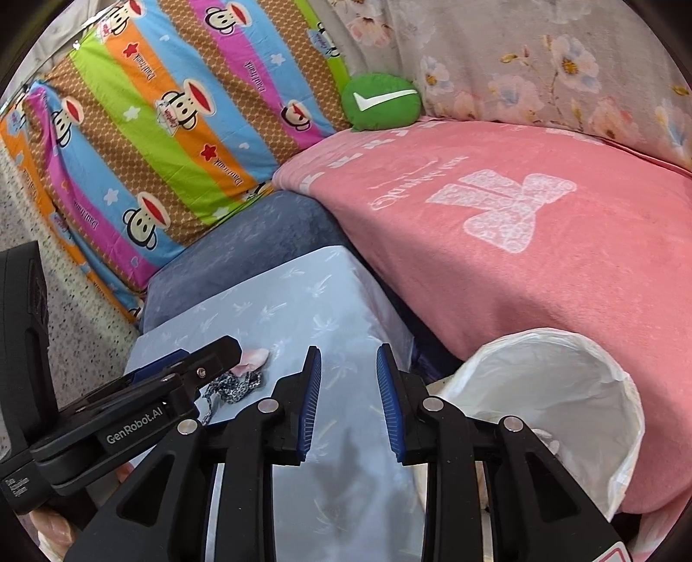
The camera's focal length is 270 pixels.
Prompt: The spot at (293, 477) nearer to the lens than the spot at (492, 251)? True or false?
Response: true

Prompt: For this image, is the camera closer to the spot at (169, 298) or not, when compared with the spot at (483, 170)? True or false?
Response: false

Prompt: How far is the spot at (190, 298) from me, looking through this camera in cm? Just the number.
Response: 67.5

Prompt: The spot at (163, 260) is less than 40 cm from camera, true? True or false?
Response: false

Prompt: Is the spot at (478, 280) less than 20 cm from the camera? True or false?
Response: false

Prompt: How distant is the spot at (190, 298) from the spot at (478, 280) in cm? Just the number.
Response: 71.6

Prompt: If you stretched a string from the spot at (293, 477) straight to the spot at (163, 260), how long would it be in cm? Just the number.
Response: 100.9

